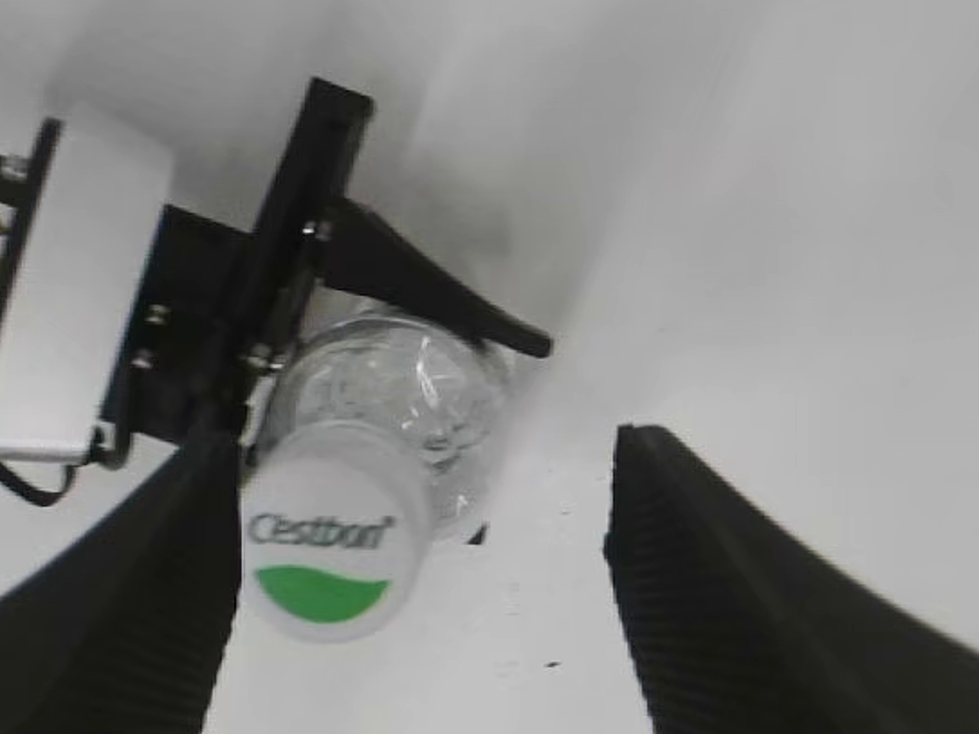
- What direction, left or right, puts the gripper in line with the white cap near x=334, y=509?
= left
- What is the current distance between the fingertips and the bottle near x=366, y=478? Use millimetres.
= 22
